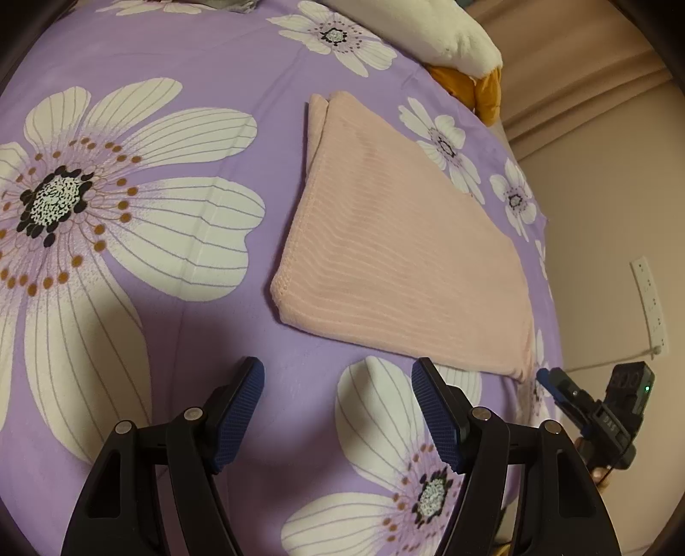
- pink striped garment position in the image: 398,239
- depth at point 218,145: 13.6 cm
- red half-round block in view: N
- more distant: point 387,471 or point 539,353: point 539,353
